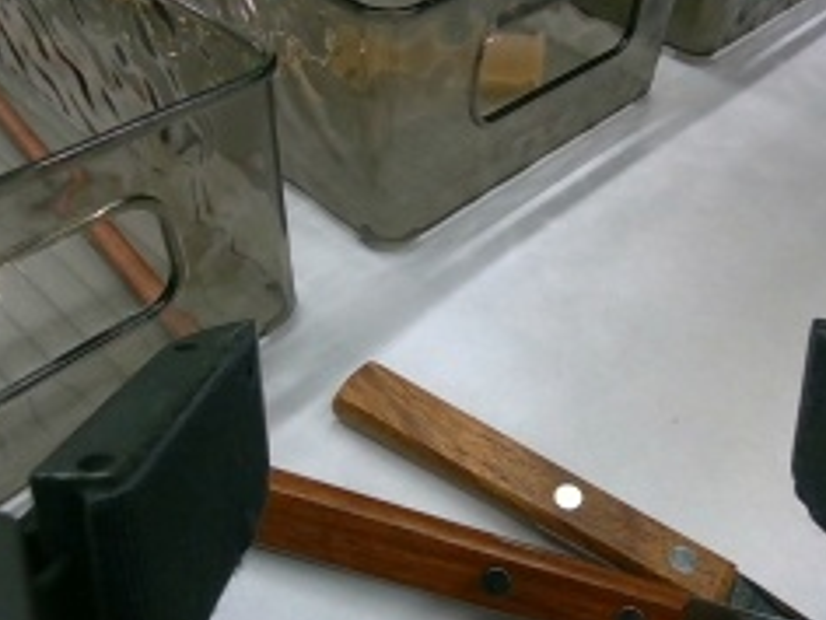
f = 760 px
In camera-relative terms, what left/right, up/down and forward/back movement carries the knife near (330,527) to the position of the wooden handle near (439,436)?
right: 0.022 m, then up: 0.016 m, then forward: 0.019 m
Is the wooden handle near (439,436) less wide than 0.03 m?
yep
